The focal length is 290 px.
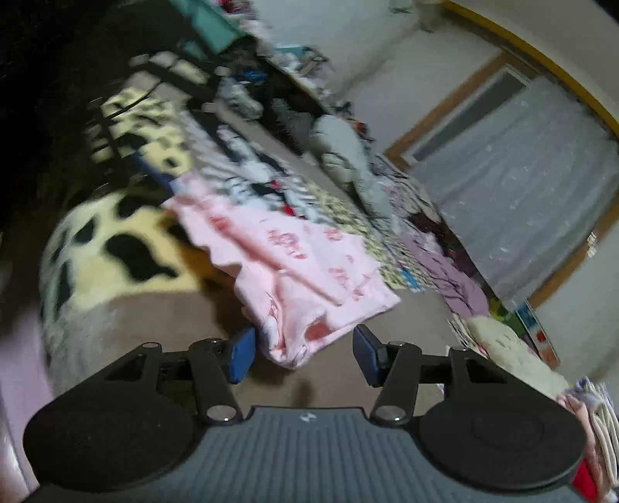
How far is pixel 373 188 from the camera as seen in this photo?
39.48 inches

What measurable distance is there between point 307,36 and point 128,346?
2191 mm

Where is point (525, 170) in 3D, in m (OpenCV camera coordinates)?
(1.433, -0.591, 1.408)

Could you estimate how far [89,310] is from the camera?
0.362 feet

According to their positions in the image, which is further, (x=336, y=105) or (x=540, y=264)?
(x=336, y=105)

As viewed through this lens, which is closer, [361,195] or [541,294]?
[361,195]

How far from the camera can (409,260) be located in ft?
3.709

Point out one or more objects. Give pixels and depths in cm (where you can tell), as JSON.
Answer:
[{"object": "curtain", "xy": [523, 185], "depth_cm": 141.8}, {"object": "pink garment", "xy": [294, 271]}, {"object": "brown floor", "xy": [194, 320], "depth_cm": 15.4}]

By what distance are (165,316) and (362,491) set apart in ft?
0.439

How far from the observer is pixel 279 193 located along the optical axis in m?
0.399

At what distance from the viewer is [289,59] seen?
4.572 ft

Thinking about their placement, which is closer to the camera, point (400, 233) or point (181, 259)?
point (181, 259)

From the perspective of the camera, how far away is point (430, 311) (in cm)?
75.0

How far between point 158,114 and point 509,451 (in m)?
0.387

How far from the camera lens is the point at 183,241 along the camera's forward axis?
0.620 ft

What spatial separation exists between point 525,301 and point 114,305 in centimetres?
194.6

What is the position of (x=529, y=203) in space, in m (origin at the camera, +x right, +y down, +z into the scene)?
(1.414, -0.366, 1.396)

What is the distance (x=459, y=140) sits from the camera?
5.434 feet
